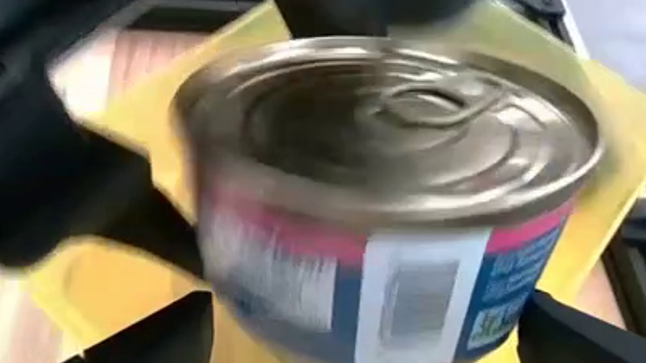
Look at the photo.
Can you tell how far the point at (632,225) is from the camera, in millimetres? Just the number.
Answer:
278
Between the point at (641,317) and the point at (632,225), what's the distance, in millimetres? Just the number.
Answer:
49
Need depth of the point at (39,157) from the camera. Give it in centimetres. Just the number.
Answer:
7.9
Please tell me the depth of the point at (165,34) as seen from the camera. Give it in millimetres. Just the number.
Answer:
335
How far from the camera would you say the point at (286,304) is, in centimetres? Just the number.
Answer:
8.8
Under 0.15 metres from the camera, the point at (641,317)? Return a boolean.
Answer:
False
